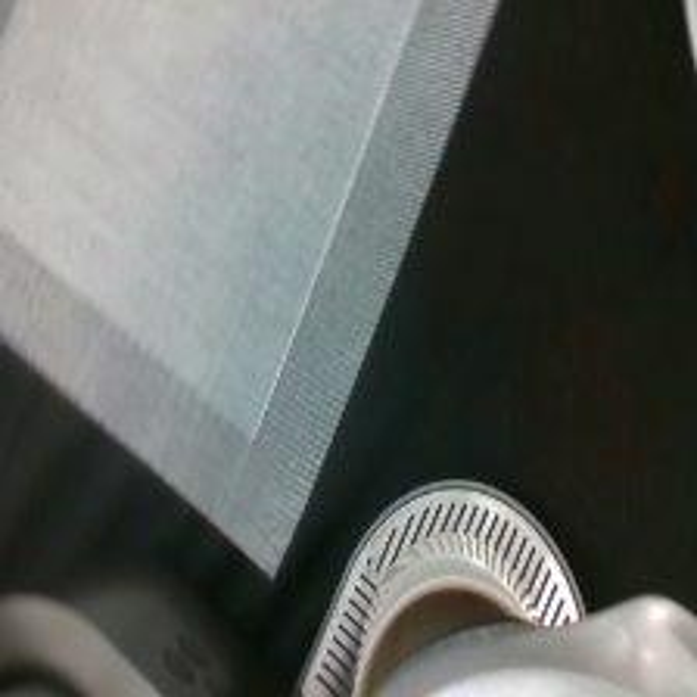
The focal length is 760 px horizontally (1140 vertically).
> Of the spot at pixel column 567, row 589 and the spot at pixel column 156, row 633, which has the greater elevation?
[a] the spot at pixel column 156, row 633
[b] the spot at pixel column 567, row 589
[a] the spot at pixel column 156, row 633
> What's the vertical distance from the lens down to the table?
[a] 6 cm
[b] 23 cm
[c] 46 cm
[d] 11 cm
[c] 46 cm
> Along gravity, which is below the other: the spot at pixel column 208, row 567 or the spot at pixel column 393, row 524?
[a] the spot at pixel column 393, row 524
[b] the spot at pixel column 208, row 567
[b] the spot at pixel column 208, row 567
